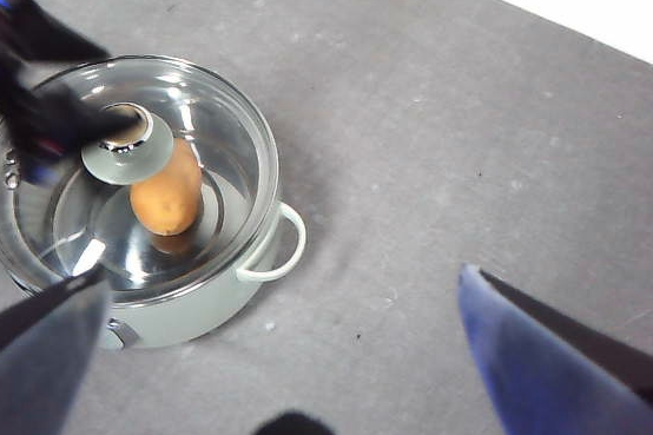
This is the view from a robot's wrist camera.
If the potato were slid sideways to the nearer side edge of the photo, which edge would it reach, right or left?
left
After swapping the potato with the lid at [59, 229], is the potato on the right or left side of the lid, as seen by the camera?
left
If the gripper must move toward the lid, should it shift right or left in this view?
left
